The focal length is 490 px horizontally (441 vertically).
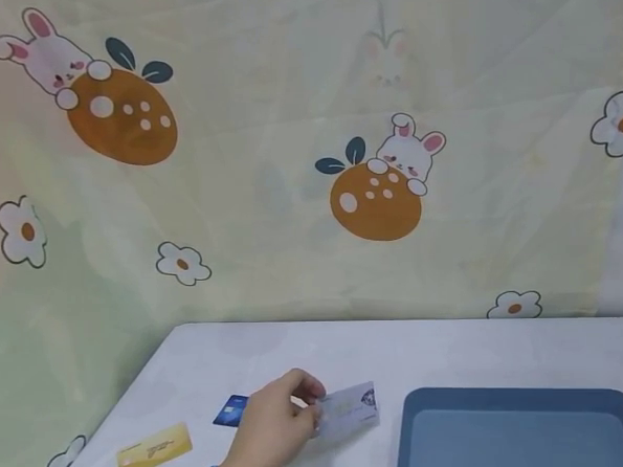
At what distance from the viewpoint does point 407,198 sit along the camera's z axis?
66.8 cm

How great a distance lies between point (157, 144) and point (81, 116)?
9.0 cm

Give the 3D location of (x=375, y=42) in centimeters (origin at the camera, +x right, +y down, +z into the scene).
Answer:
(7.5, -24.1, 58.0)

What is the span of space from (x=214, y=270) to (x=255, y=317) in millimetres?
114

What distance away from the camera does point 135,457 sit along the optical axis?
62.8cm

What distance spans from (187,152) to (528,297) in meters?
0.549

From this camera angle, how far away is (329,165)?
68.3cm

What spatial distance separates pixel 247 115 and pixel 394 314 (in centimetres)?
39.3

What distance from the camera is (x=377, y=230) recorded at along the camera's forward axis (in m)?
0.708

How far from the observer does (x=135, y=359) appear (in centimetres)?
80.0

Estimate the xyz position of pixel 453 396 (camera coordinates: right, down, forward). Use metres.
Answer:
(0.166, 0.214, 0.544)

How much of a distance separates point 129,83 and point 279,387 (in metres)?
0.442

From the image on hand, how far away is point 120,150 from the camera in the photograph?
0.712 metres

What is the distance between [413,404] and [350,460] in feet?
0.341

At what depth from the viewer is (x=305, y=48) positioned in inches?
23.80

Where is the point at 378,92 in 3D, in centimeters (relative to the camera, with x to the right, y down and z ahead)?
(8.3, -18.9, 60.8)

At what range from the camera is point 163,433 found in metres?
0.658

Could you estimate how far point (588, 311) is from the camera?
720 mm
